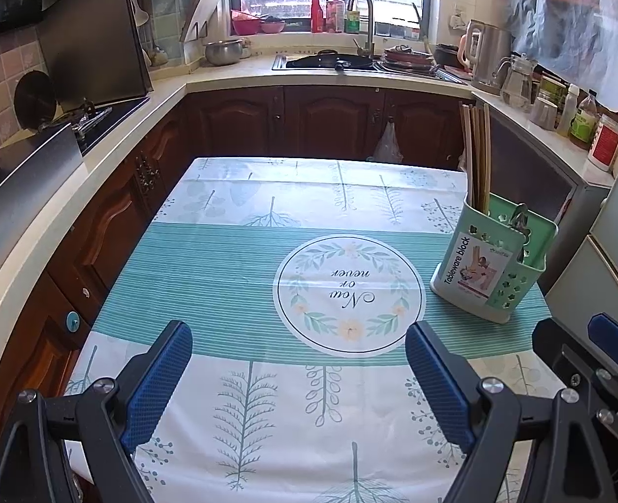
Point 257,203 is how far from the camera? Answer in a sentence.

The depth is 50.6 centimetres.

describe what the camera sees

A kitchen with dark wood cabinets and a light countertop around a table with a plant-print cloth, a green utensil holder on its right side, and black and blue gripper fingers at the bottom of the view.

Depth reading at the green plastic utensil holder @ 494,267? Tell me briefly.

Around 29.4 centimetres.

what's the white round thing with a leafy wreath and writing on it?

a printed design on the tablecloth

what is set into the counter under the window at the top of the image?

It's a kitchen sink with a faucet.

